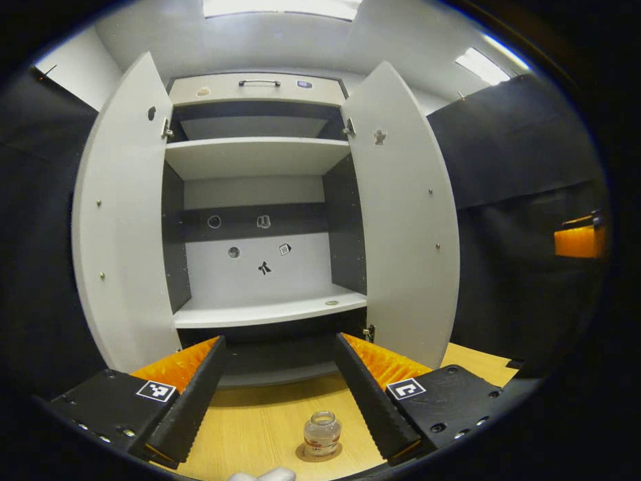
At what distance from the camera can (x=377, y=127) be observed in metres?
0.40

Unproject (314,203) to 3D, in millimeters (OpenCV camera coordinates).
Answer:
(-18, -144, 749)

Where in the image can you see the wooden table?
(253,430)

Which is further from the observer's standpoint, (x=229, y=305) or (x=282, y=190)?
(x=282, y=190)

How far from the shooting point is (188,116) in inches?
16.83

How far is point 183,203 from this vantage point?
1.904 feet

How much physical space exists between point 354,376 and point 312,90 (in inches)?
27.16

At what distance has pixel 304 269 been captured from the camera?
0.72 metres

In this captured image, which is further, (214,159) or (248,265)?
(248,265)

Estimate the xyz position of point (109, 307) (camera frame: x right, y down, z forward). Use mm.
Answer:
(-225, 87, 145)

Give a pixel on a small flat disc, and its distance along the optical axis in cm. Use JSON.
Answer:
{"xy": [331, 303], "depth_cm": 50.1}

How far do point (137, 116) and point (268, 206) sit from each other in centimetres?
51.4

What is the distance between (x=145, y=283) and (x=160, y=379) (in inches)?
10.78

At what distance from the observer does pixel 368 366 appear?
0.10 metres

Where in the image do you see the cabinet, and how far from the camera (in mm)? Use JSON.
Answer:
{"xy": [260, 197], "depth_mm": 680}

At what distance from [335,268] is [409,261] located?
0.37 metres

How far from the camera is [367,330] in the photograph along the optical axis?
488mm

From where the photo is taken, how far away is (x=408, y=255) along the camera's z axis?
0.38 metres

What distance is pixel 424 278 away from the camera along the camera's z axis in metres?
0.34

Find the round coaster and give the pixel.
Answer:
(320, 454)

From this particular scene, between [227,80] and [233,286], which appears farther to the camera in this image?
[233,286]
